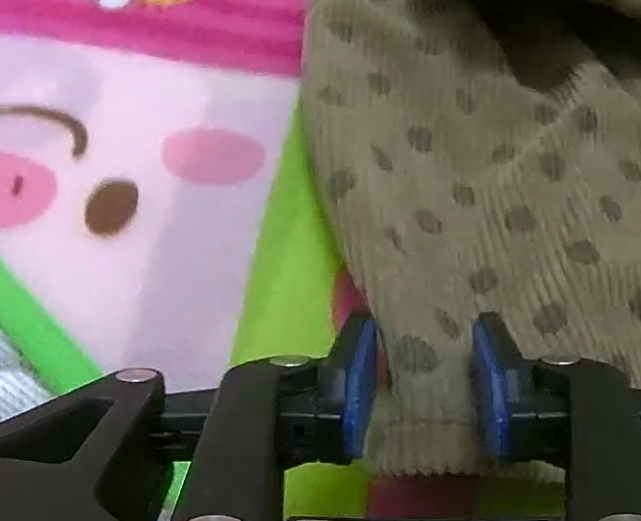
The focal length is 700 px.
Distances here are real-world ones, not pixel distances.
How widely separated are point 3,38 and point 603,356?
0.827ft

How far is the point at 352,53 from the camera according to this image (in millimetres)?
231

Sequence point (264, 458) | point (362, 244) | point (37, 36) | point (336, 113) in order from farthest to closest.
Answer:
point (37, 36) > point (336, 113) > point (362, 244) > point (264, 458)

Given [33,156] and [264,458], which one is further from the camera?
[33,156]

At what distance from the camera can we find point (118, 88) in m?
0.246

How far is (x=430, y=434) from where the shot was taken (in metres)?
0.143

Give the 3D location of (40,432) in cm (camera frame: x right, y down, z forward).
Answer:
(-3.8, 2.4, 8.8)

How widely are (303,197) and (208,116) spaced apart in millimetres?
50

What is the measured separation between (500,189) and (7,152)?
0.536ft

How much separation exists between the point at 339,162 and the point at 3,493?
0.495 ft

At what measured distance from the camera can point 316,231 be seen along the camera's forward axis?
20.8 cm

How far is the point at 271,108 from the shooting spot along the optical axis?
24.5 cm

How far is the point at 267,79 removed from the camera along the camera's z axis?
25.6cm

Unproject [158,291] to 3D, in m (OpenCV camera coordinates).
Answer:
(-0.046, 0.009, 0.194)

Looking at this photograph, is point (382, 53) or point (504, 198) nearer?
point (504, 198)

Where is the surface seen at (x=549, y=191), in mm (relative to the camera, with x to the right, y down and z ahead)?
(69, -20, 205)

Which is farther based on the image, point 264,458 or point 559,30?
point 559,30

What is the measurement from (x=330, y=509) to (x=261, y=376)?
64 millimetres

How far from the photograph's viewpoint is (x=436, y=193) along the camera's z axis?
0.672 feet

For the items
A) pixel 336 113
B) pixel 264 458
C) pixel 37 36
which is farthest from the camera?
pixel 37 36

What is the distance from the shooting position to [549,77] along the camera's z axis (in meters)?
0.234

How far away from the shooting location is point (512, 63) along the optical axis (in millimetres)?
240

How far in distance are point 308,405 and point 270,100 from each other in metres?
0.167
